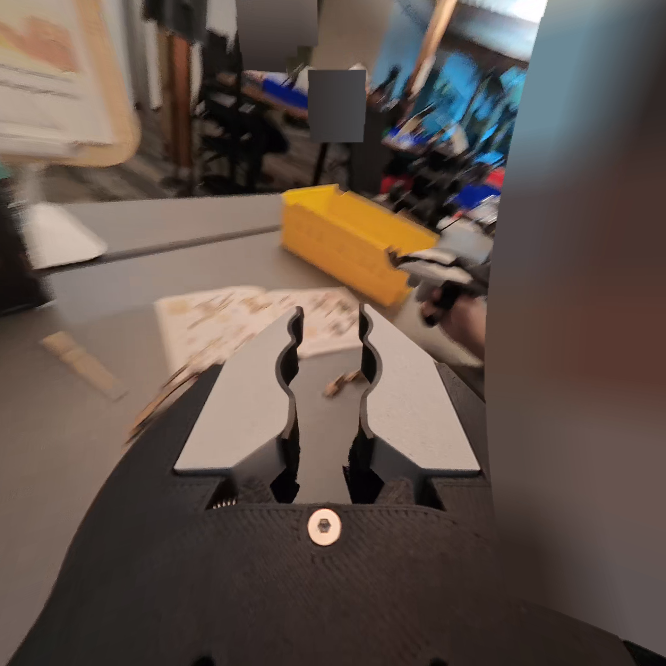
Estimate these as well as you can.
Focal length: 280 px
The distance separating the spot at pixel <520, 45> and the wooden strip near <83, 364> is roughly 6.792 m.
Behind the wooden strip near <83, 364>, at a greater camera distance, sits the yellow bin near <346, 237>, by 0.237 m.
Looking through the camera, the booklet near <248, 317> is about 0.375 m away.
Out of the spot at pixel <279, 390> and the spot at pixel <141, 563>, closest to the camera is the spot at pixel <141, 563>.
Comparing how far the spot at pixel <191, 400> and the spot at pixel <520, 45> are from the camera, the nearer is the spot at pixel <191, 400>.
